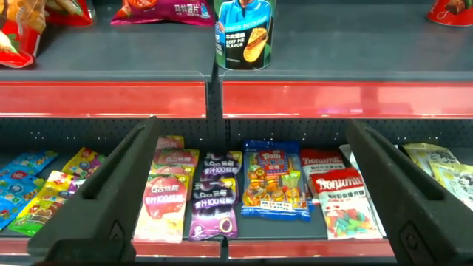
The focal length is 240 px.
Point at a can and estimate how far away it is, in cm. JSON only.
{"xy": [244, 15], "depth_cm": 23.0}
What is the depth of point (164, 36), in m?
0.35
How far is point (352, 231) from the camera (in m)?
0.55
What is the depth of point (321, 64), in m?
0.27
